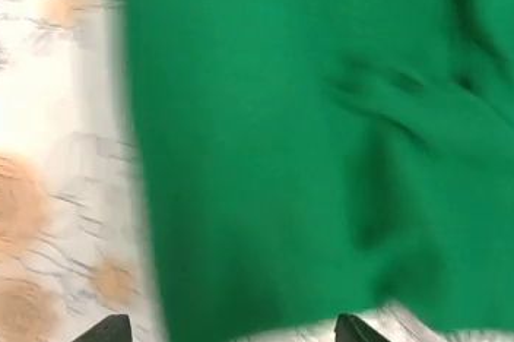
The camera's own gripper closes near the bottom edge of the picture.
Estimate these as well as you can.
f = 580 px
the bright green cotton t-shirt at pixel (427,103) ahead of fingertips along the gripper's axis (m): 0.10
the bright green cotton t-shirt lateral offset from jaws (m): 0.07 to the right
